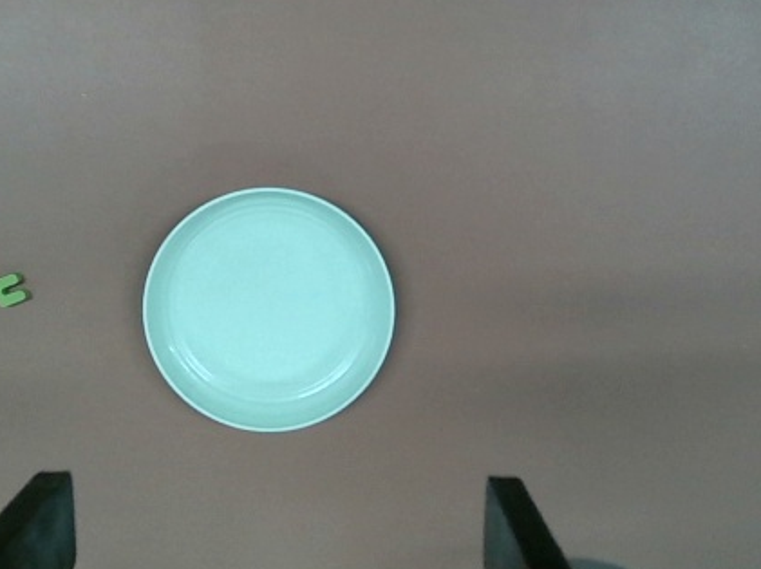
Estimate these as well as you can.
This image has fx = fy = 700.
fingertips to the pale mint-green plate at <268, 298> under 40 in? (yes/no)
Yes
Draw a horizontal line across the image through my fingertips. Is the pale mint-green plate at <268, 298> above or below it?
Above
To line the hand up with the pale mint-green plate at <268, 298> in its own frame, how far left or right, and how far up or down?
1.4 in left; 1.5 in down
